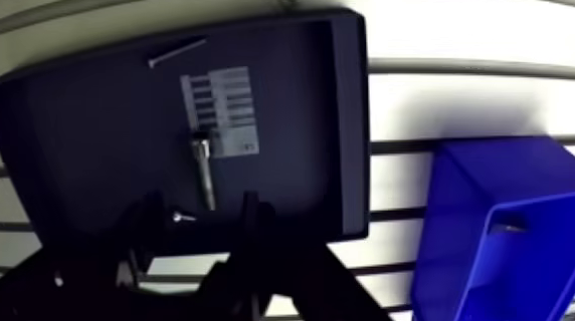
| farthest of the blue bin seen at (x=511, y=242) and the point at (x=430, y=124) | the blue bin seen at (x=511, y=242) |
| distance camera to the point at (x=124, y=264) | 11 cm |
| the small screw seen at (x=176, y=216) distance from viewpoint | 23 cm |
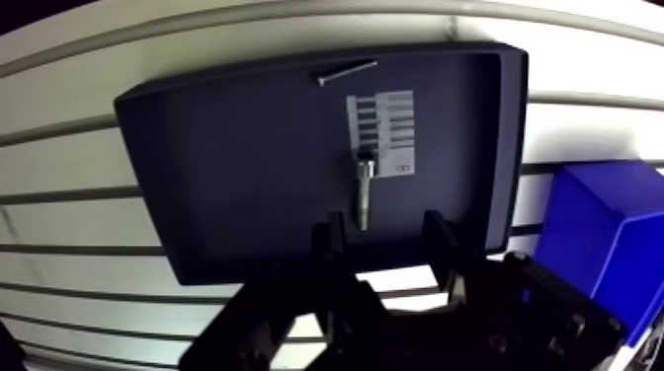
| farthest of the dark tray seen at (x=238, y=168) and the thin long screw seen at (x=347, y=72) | the dark tray |
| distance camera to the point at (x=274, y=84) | 19 cm |
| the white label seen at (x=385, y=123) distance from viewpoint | 20 cm |
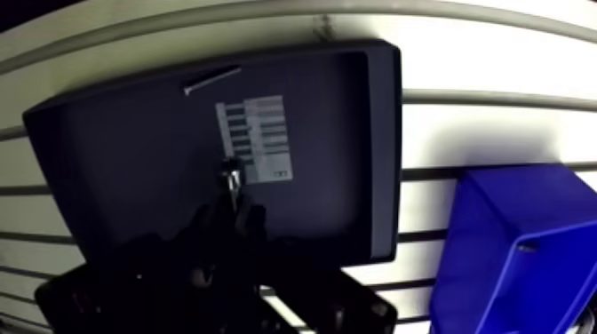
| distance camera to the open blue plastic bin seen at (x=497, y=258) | 15 cm |
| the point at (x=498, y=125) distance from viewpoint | 18 cm |
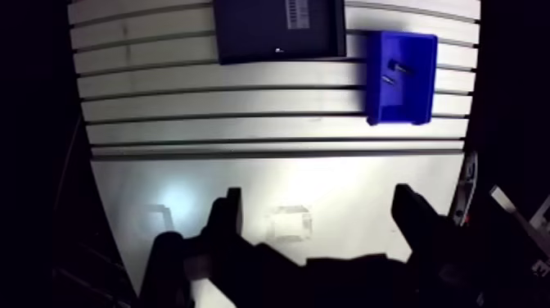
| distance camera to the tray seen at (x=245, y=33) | 49 cm |
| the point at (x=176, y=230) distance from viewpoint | 66 cm |
